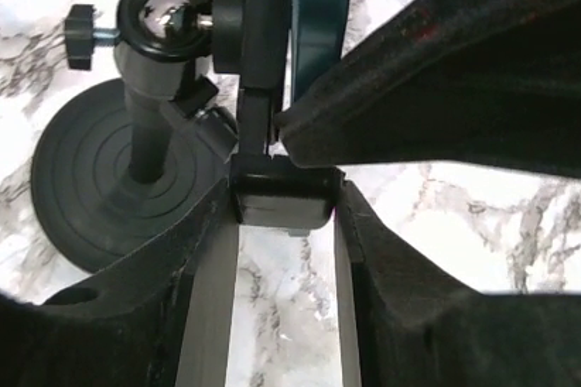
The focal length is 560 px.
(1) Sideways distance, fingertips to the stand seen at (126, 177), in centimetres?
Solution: 8.9 cm to the left or so.
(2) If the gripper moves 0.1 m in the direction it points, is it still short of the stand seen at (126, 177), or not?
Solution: no
